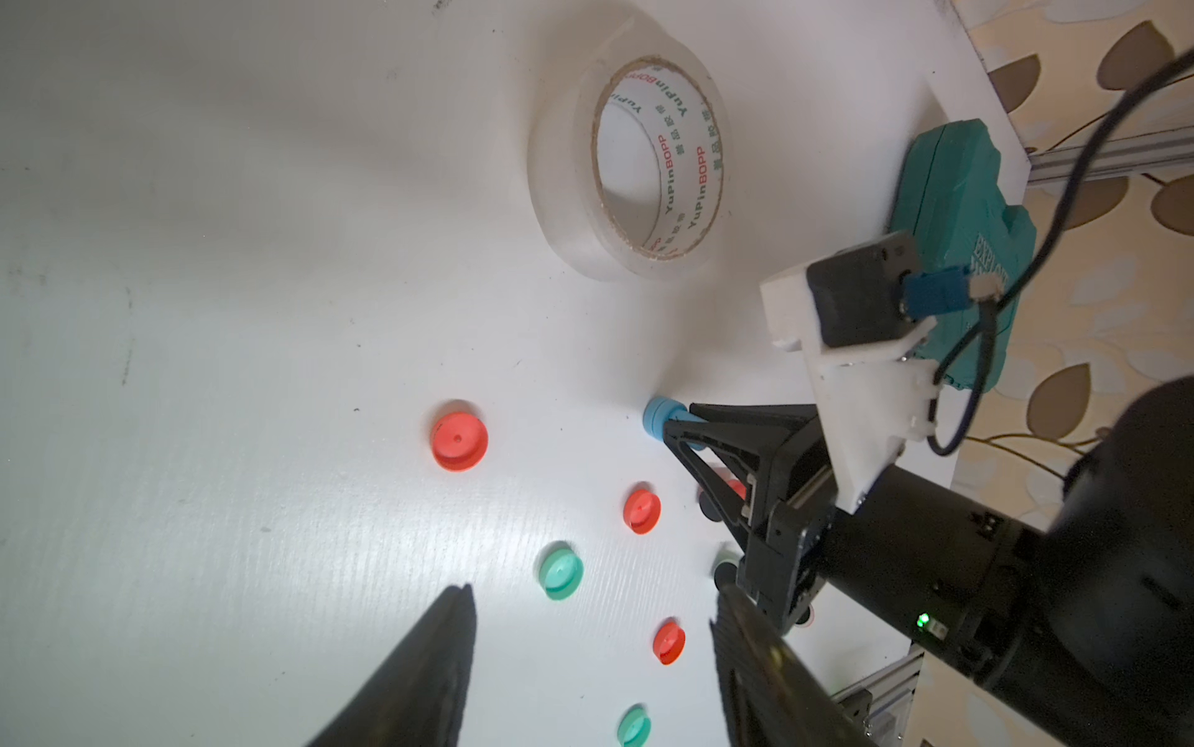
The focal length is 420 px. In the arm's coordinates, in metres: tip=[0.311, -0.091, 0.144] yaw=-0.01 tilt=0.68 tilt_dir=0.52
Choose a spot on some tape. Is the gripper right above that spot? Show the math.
Tape: pixel (629, 168)
Where the gripper would land: (442, 452)
Error right in the picture ≈ 0.108 m
Error up in the picture ≈ 0.136 m
Picture right, in the arm's axes = (cos(yaw), sin(yaw)) = (cos(-0.01), sin(-0.01)) = (1.000, -0.010)
Picture up, in the arm's axes = (-sin(yaw), cos(yaw)) = (0.010, 1.000)
Move = error right × picture right + error up × picture up = 0.108 × (1.000, -0.010) + 0.136 × (0.010, 1.000) = (0.109, 0.135) m
New position = tip + move = (0.311, -0.091) + (0.109, 0.135) = (0.420, 0.044) m
Distance to move = √(0.109² + 0.135²) = 0.174 m
Lined up (within 0.02 m)? 0.174 ≥ 0.02, so no
